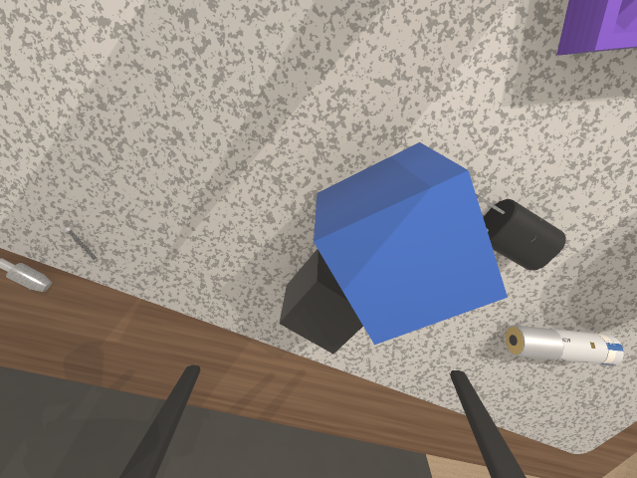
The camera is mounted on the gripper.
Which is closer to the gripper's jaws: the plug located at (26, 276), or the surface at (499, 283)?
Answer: The surface at (499, 283).
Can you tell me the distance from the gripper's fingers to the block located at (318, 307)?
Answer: About 5.2cm.
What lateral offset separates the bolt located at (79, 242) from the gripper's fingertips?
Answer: Left: 15.8cm.
